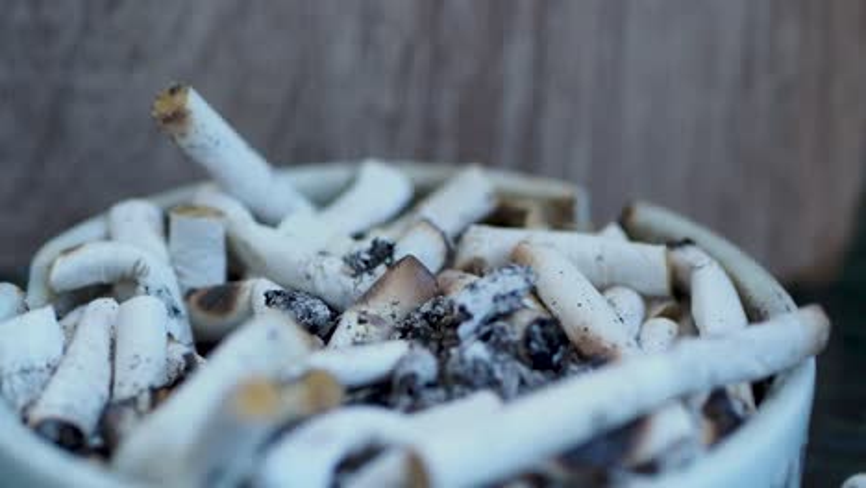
Query: I want to know how far the white cigarette filter at (x=580, y=252) is from the camera. Use centimetres.
Result: 26.3
Query: How long is the white cigarette filter at (x=580, y=252) please, in centimetres?
Result: 2.7
